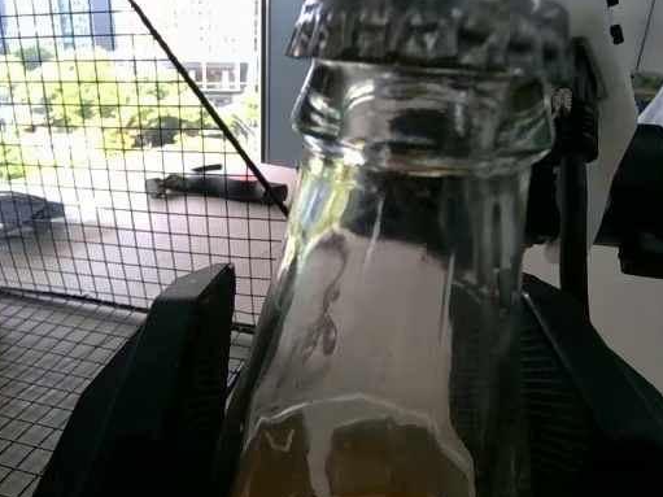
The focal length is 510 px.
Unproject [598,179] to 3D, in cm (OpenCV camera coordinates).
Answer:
(7.5, -2.0, 14.8)

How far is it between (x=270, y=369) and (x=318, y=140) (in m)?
0.034

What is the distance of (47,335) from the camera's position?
1.013 feet

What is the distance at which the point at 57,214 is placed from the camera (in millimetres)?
470

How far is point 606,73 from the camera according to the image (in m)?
0.129

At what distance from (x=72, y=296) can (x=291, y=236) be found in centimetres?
32.2

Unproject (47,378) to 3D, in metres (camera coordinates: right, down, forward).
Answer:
(-0.155, 0.071, 0.270)

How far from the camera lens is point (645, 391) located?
0.212ft

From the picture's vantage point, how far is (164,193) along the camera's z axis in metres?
0.555

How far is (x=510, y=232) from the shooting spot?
75mm

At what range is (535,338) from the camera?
0.247 ft

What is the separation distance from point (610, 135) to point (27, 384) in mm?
286

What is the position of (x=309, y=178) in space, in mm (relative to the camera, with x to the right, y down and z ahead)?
(-3, -11, 79)

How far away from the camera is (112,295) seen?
355mm

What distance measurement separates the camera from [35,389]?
0.261 m
